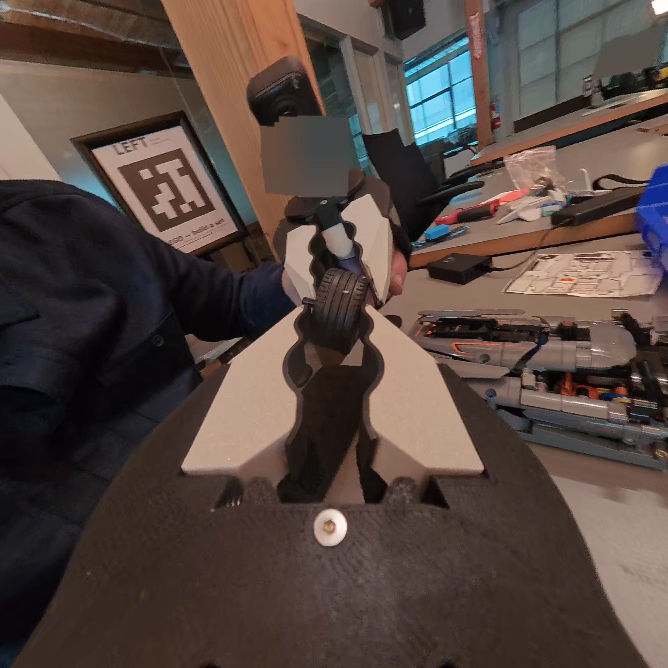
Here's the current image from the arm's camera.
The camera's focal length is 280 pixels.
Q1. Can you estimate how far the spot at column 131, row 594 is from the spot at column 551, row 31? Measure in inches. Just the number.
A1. 297.4

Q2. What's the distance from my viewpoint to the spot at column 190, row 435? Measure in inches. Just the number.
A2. 2.7

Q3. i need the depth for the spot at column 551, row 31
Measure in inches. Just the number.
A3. 178.5

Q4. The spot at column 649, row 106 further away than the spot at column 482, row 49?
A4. no

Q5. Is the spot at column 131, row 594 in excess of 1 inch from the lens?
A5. yes

